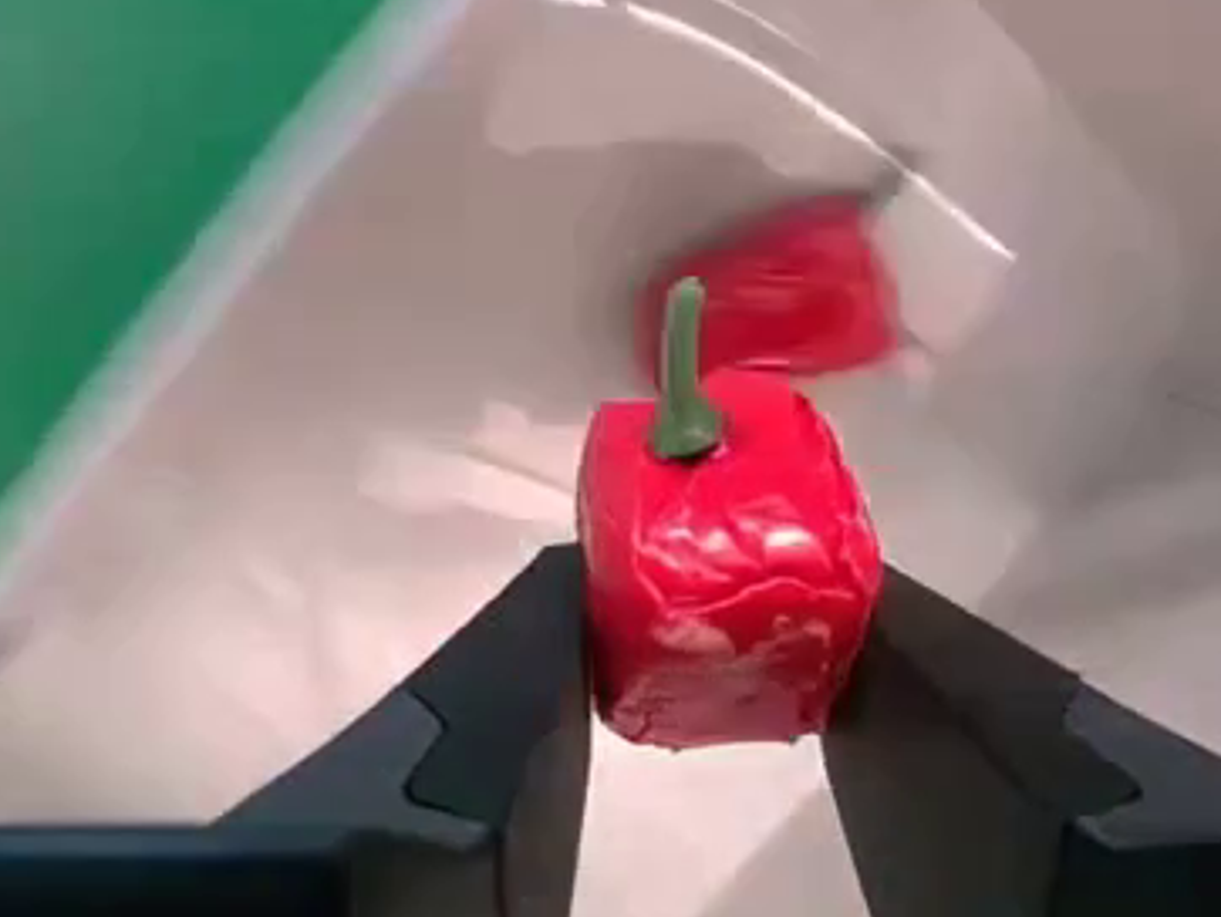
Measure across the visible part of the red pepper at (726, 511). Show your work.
Physical size ~ 2.3 cm
Opposite edges: (578, 528), (863, 496)
Size in the image = sqrt((863 - 578)**2 + (528 - 496)**2) = 287 px
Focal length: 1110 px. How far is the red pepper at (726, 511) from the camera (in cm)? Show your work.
Distance from the camera = focal length * physical size / size in the image = 1110 * 2.3 / 287 = 8.9 cm
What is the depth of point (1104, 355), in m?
0.19
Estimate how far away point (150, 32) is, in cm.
15.6
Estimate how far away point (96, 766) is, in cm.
17.6
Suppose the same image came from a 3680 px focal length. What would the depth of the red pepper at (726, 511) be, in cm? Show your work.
Distance from the camera = focal length * physical size / size in the image = 3680 * 2.3 / 287 = 29.5 cm
